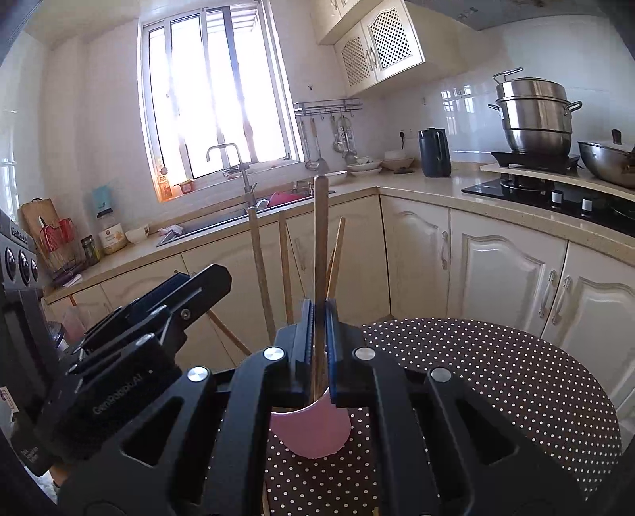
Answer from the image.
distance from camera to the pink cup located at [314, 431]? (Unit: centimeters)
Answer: 15.6cm
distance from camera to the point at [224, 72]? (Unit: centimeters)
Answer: 119.2cm
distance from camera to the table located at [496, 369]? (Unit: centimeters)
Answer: 21.5cm
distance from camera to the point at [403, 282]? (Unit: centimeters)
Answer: 107.6cm
